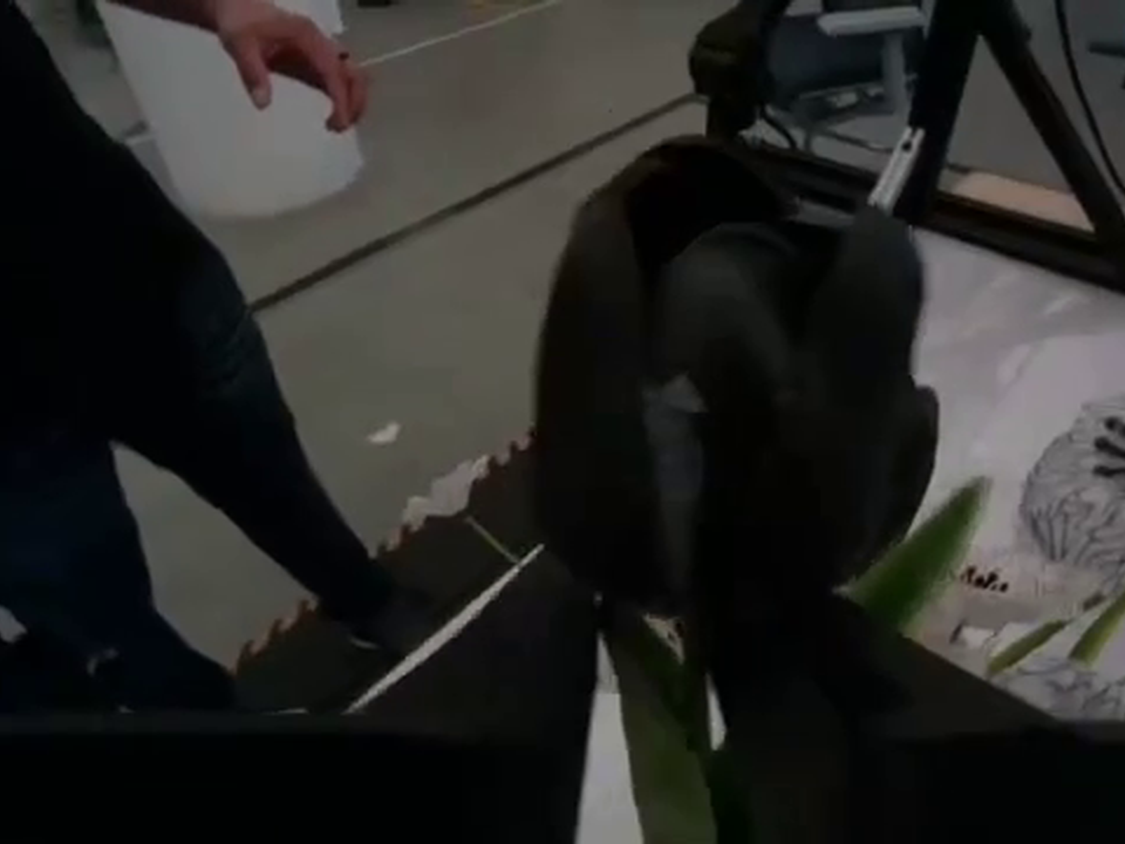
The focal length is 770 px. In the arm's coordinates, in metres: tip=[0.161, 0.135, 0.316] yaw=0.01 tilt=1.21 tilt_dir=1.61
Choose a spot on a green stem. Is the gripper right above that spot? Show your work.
Green stem: at (650, 702)
Where the gripper would land: (655, 556)
Offset right in the image ≈ -0.002 m
Offset up in the image ≈ -0.018 m
Image right, in the arm's axes = (cos(yaw), sin(yaw)) = (cos(0.01), sin(0.01)) = (1.000, 0.010)
Image up, in the arm's axes = (-sin(yaw), cos(yaw)) = (-0.010, 1.000)
Move = offset right × image right + offset up × image up = -0.002 × (1.000, 0.010) + (-0.018) × (-0.010, 1.000) = (-0.002, -0.018) m
Target = tip + move = (0.161, 0.135) + (-0.002, -0.018) = (0.159, 0.117) m
Distance to move = √((-0.002)² + (-0.018)²) = 0.018 m
Lined up (within 0.02 m)? 0.018 < 0.02, so yes
